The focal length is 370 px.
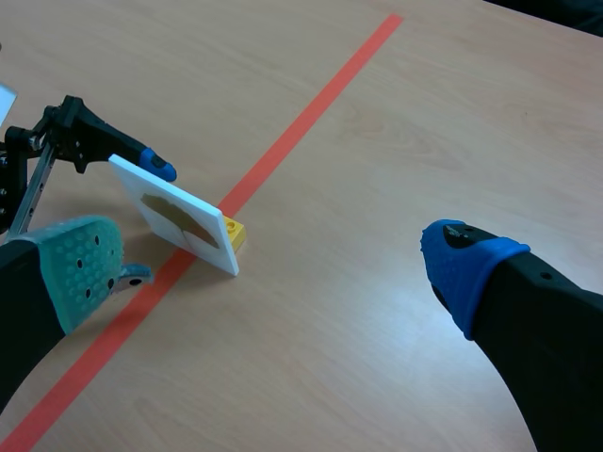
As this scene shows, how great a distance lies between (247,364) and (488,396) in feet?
0.594

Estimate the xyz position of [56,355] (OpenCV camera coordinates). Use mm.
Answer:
(-197, 103, 285)

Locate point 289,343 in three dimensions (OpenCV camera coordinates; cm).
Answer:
(-1.4, 9.3, 28.9)

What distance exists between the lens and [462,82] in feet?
1.399

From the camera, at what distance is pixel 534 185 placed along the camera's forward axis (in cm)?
35.7

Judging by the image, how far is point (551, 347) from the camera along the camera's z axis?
0.229ft

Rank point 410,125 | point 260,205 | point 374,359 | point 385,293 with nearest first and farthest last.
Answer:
point 374,359 < point 385,293 < point 260,205 < point 410,125

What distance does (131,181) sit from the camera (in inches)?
10.02

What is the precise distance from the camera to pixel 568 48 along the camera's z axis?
45.2cm

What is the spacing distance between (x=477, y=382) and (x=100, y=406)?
0.280 metres

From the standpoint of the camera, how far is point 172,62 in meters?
0.448

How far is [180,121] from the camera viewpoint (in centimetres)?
40.1

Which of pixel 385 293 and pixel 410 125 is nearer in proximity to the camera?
pixel 385 293

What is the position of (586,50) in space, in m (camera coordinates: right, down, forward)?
(0.345, -0.215, 0.450)

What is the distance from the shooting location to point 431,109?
406 mm

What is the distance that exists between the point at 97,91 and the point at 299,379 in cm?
39.1

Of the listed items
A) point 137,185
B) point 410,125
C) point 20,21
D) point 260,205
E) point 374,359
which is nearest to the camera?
point 137,185

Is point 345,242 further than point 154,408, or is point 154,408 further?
point 345,242

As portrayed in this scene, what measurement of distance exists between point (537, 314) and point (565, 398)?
15 mm

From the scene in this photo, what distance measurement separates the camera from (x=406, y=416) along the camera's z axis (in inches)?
10.37

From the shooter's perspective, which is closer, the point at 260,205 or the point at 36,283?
the point at 36,283

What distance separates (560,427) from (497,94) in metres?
0.429

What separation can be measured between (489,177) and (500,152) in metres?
0.037
